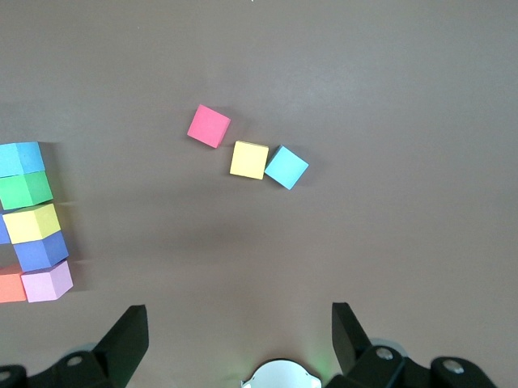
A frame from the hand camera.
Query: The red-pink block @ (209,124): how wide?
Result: 0.061 m
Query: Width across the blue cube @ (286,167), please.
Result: 0.062 m
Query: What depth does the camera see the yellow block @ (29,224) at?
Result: 0.605 m
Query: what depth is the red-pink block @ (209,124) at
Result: 0.566 m
